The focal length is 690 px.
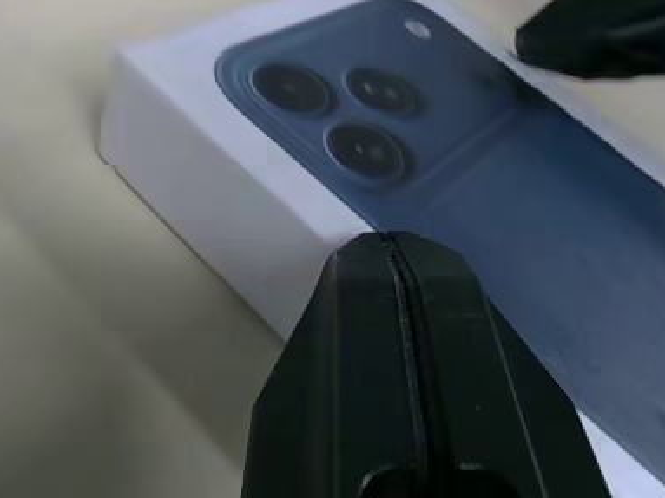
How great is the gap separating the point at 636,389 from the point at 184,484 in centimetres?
7.2

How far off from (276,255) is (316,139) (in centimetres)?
2.2

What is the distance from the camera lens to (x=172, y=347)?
0.118m

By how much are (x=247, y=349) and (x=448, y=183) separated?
1.88 inches

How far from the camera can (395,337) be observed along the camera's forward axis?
0.069 meters

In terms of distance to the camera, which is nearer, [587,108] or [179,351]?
[179,351]

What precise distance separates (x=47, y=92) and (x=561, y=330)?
0.114 meters

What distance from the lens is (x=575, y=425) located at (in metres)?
0.065

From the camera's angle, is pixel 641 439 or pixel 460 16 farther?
pixel 460 16

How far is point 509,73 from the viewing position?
16.2 cm

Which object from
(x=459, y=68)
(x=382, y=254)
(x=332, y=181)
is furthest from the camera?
(x=459, y=68)

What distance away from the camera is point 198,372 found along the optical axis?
0.117m

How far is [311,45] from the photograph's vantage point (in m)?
0.139

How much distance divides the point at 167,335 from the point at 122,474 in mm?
25

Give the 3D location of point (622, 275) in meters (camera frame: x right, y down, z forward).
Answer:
(0.055, 0.005, 0.128)

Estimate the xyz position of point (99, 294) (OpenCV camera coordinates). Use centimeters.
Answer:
(-4.1, 0.8, 11.9)

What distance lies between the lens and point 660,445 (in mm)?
104

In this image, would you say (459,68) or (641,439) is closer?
(641,439)

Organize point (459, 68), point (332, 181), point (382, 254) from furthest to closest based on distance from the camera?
point (459, 68) → point (332, 181) → point (382, 254)

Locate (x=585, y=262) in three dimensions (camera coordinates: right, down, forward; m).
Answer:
(0.047, 0.003, 0.127)

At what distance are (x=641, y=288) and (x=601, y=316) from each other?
0.048 ft

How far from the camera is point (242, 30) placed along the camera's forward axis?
13.3 cm

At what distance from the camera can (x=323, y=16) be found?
14.8cm
